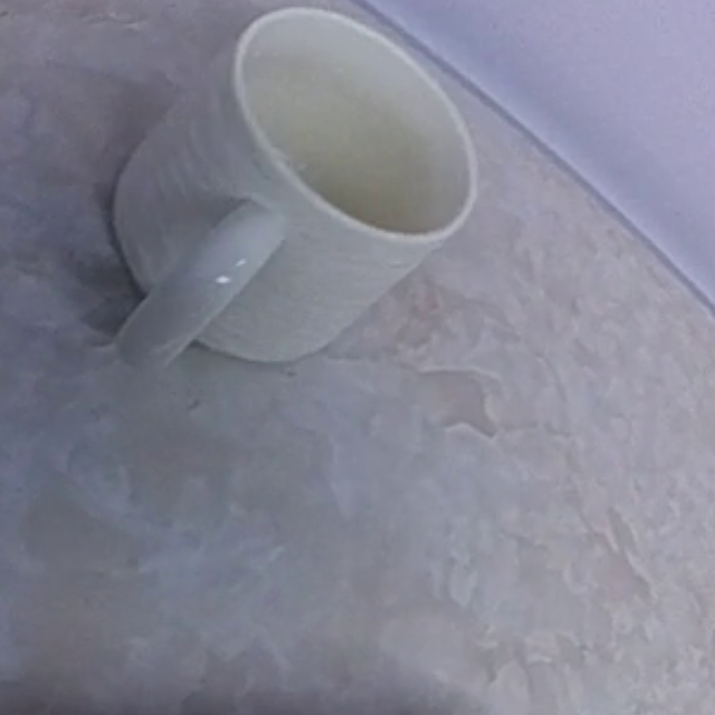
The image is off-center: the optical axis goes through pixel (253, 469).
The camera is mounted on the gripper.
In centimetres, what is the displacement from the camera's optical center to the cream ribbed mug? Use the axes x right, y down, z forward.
(2.7, -11.6, 29.2)
